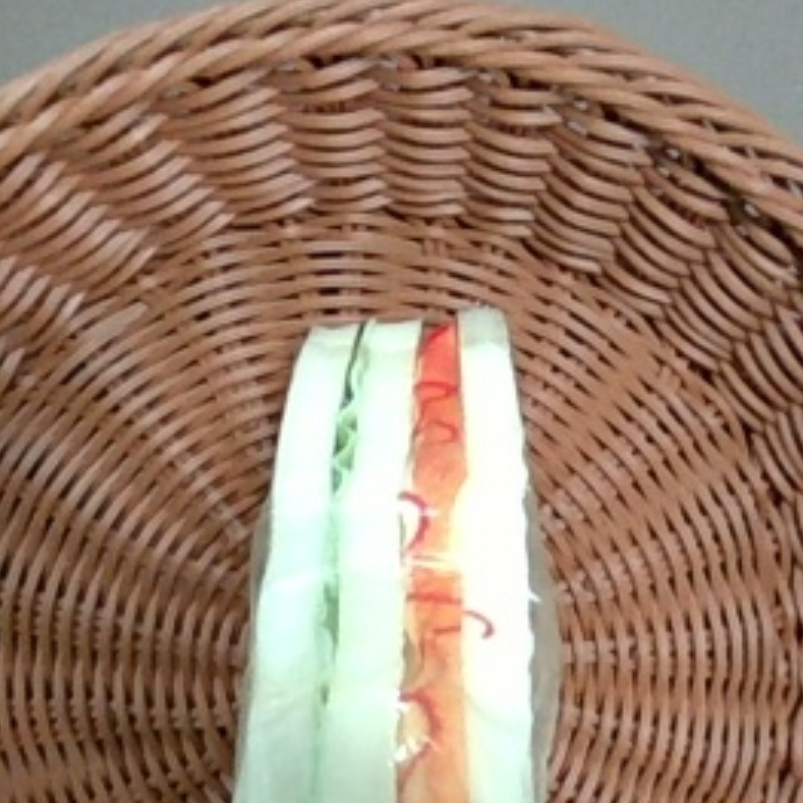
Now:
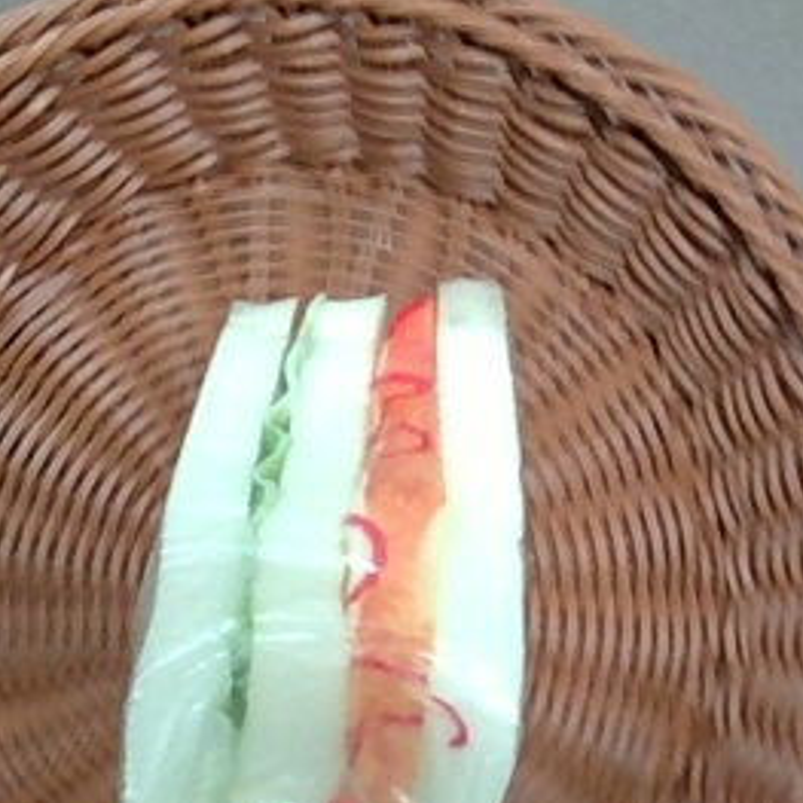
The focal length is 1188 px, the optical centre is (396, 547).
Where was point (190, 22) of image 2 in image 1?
[317, 64]
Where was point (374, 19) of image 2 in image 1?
[511, 80]
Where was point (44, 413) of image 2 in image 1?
[96, 451]
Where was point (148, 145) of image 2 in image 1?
[242, 182]
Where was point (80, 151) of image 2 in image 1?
[173, 183]
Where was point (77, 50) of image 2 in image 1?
[191, 81]
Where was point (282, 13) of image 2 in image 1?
[416, 64]
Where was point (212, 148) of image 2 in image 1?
[308, 191]
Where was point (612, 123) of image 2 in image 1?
[748, 214]
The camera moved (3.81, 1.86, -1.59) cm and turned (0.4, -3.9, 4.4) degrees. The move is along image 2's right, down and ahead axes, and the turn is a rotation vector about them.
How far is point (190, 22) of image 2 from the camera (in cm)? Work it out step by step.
In image 1: (317, 64)
Lens distortion: small
With the camera's turn undone = (317, 64) rotated by (-0.4, 3.9, -4.4) degrees = (362, 80)
Parallax in x = 362 - 190 = 172 px
Pixels from centre = 362 - 396 = -34 px
Depth = (focal length * move right - pixels from centre * move ahead) / parallax = (1188 * 3.81 - (-34) * (-1.59)) / 172 = (4526.28 - 54.06) / 172 = 4472.22 / 172 = 26.0 cm
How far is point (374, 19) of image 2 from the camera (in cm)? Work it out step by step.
In image 1: (511, 80)
Lens distortion: small
With the camera's turn undone = (511, 80) rotated by (-0.4, 3.9, -4.4) degrees = (557, 75)
Parallax in x = 557 - 374 = 183 px
Pixels from centre = 557 - 396 = 161 px
Depth = (focal length * move right - pixels from centre * move ahead) / parallax = (1188 * 3.81 - 161 * (-1.59)) / 183 = (4526.28 - (-255.99)) / 183 = 4782.27 / 183 = 26.1 cm
